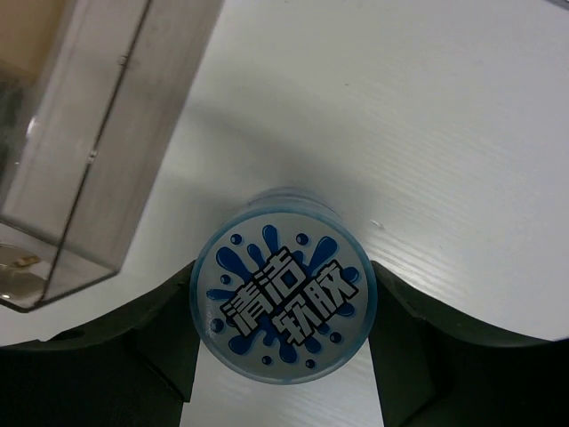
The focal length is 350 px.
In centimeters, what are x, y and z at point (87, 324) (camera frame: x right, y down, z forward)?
(-4.9, 2.6, 8.3)

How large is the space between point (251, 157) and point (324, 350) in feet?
0.37

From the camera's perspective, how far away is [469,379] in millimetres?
60

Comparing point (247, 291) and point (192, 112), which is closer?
point (247, 291)

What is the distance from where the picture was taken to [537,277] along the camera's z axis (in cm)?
18.5

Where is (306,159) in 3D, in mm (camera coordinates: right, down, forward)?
(8, -31, 188)

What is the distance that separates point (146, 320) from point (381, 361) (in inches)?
2.97

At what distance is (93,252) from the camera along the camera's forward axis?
0.16 m

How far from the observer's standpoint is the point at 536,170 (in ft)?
0.60

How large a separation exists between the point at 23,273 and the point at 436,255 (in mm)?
202

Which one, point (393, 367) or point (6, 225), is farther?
point (6, 225)

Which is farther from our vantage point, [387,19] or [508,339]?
[387,19]

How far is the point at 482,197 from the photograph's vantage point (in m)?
0.18

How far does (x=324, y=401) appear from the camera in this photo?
19.3cm

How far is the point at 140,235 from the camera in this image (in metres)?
0.19

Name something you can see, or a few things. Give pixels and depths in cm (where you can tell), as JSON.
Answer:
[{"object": "clear organiser", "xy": [80, 133]}, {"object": "round blue-grey patterned roll", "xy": [283, 298], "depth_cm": 10.8}]

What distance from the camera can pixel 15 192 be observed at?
7.69 inches

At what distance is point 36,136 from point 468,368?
23.0cm
